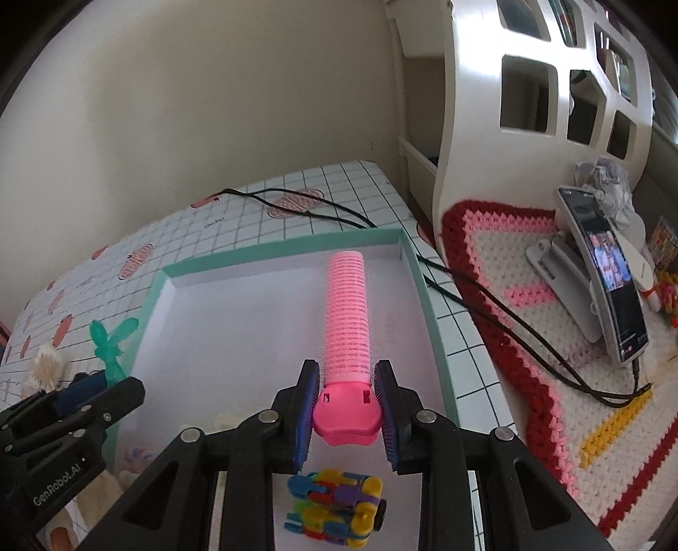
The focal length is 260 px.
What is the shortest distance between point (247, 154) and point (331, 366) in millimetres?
441

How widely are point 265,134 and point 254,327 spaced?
14.55 inches

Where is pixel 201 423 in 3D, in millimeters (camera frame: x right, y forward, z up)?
(-96, 142, -84)

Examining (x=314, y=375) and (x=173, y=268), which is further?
(x=173, y=268)

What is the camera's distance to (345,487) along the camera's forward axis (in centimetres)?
8.8

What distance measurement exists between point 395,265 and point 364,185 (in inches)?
6.12

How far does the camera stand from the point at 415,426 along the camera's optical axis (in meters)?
0.074

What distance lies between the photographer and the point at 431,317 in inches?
5.72

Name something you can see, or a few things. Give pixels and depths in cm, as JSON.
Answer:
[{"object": "stand", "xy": [565, 286], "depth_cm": 17.6}, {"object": "shallow teal-rimmed white box", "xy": [280, 250], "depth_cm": 21.0}, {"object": "pink hair roller", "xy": [346, 314], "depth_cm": 12.7}, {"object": "multicoloured block toy", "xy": [337, 505], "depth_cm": 8.2}]

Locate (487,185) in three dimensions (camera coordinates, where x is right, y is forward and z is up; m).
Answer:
(0.127, 0.190, 0.101)

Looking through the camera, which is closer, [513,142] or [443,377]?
[443,377]

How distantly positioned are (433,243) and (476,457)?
19.8 cm

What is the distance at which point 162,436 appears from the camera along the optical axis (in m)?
0.136

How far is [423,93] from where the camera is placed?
12.85 inches

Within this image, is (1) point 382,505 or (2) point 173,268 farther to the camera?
(2) point 173,268

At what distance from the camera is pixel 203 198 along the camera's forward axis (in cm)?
43.9

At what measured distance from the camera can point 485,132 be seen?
147 mm

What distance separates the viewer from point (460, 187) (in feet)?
0.625
